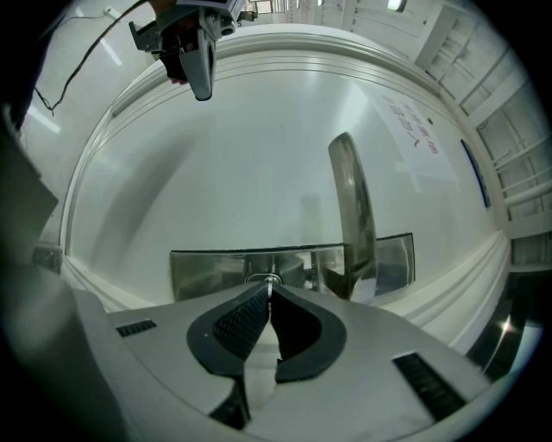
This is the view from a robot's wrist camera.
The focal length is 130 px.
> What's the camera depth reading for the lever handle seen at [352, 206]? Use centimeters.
9
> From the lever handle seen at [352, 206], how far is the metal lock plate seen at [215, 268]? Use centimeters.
15
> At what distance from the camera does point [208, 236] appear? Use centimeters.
15
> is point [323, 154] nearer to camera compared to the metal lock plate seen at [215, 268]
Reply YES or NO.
NO
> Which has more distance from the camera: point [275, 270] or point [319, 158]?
point [319, 158]
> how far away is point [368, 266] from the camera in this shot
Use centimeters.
7
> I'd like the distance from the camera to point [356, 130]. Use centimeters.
18
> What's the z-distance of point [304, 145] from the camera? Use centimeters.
17
